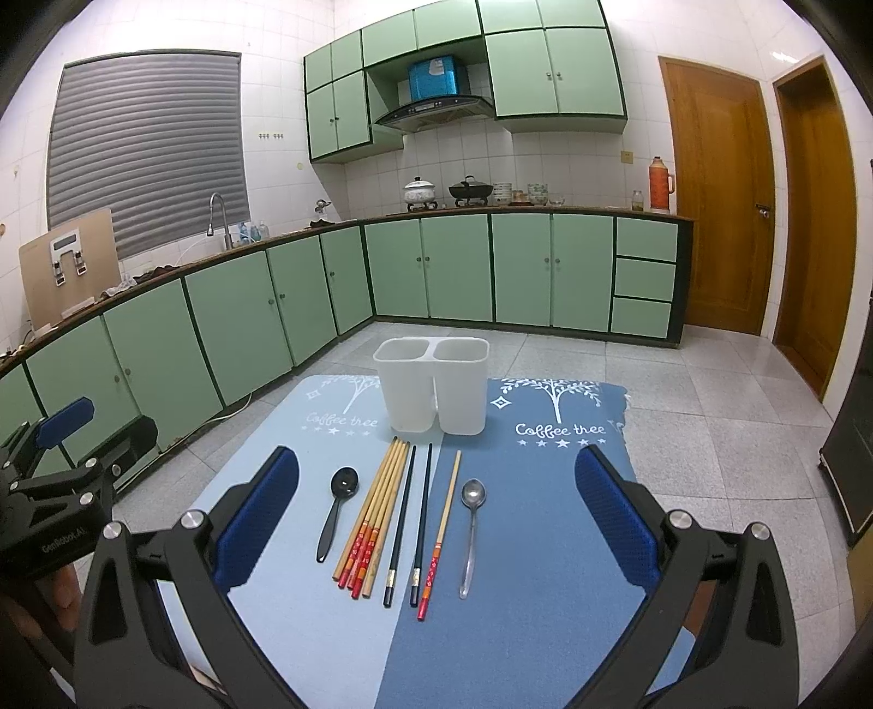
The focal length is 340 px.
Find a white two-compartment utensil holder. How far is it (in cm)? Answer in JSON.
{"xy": [416, 367], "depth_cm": 43.0}
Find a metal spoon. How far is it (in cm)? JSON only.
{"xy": [474, 491], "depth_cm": 36.7}
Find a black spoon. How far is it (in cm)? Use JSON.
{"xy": [344, 483], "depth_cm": 38.3}
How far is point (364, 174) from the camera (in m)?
2.606
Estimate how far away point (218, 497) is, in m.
0.366
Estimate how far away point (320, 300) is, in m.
1.967
